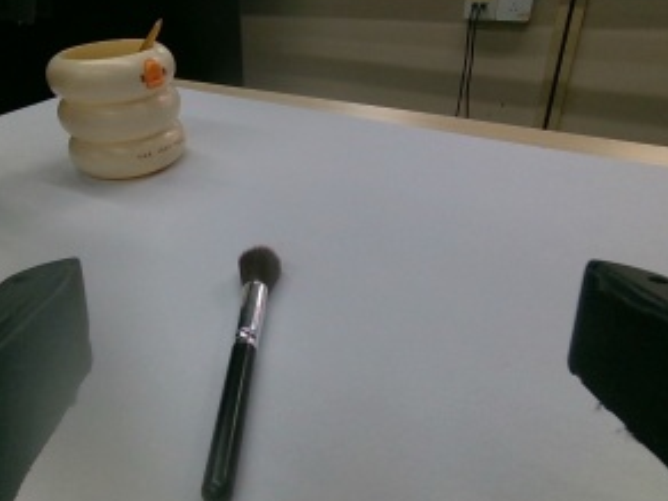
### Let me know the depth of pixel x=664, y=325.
74 mm

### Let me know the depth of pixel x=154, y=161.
403 mm

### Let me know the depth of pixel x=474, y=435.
206 mm

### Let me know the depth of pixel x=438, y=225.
341 mm

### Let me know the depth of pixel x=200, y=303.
274 mm

